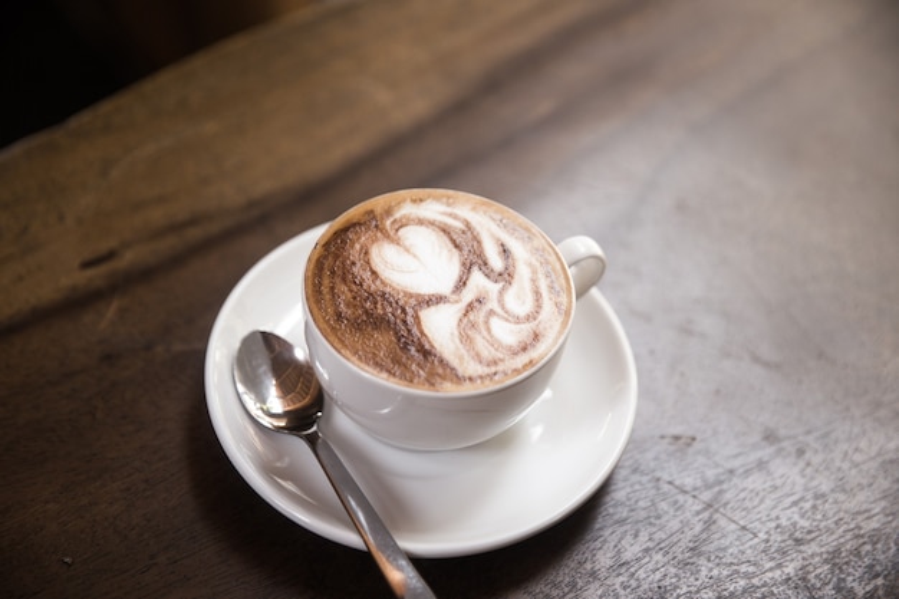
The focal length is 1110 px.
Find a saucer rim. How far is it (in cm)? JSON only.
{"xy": [342, 529], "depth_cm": 37.4}
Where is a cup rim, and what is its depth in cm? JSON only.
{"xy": [445, 394], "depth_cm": 37.3}
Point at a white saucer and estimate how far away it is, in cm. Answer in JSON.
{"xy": [430, 480], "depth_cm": 40.7}
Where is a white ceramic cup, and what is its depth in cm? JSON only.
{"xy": [447, 407], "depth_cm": 37.7}
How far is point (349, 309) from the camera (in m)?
0.40
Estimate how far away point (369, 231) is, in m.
0.43
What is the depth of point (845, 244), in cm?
54.6
